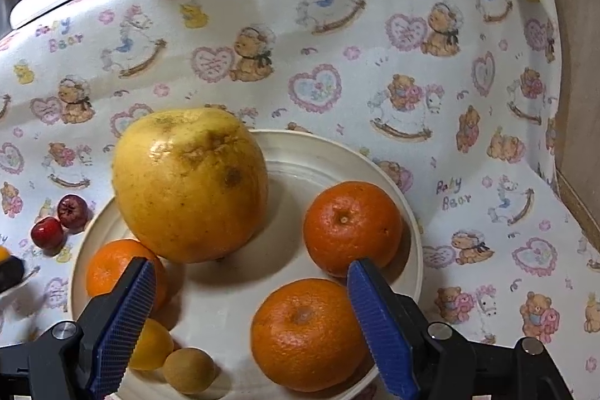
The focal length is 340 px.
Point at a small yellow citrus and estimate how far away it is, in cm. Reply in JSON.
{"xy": [155, 343], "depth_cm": 14.0}
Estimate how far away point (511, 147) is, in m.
0.228
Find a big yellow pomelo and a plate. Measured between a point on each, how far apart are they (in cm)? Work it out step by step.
Big yellow pomelo: at (189, 172), depth ≈ 15.3 cm
Plate: at (217, 298), depth ≈ 17.8 cm
Offset in the image plane ≈ 6.9 cm
Depth offset = 17.8 - 15.3 = 2.5 cm
Total distance = sqrt(offset in the image plane^2 + depth offset^2) = sqrt(6.9^2 + 2.5^2) = 7.3 cm
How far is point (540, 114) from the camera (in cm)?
19.8
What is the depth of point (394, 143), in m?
0.219
